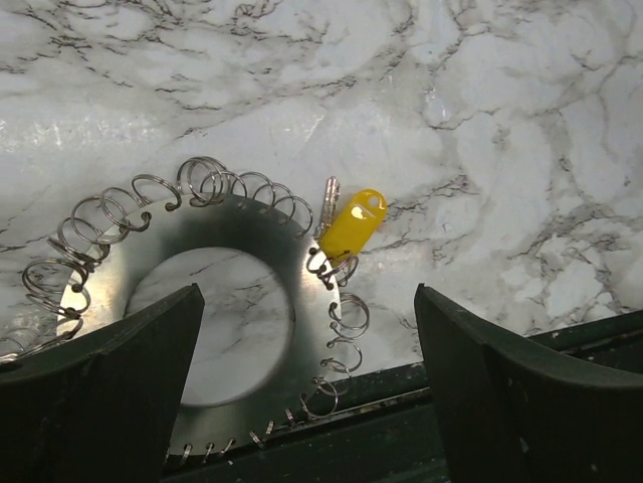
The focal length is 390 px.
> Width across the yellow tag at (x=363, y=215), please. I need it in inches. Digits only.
0.8
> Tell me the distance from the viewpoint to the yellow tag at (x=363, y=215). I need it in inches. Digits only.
8.5
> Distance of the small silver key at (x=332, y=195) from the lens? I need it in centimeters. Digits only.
21.8
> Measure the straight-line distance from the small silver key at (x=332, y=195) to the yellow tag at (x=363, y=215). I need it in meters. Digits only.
0.021
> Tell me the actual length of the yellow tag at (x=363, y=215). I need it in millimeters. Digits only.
44
